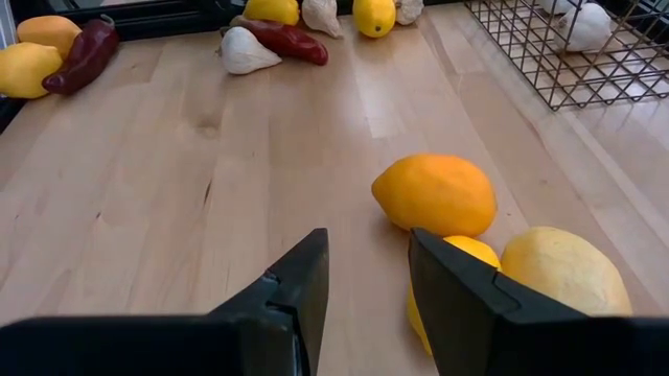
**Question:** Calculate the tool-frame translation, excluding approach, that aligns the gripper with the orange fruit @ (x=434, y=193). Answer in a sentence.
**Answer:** Move the gripper 5.1 cm to the right and 2.1 cm down.

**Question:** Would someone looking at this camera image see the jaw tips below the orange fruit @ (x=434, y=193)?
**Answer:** Yes.

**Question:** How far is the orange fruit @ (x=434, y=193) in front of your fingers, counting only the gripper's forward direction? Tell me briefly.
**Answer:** 9.7 cm.

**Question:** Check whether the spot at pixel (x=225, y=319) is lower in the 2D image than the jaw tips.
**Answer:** Yes.

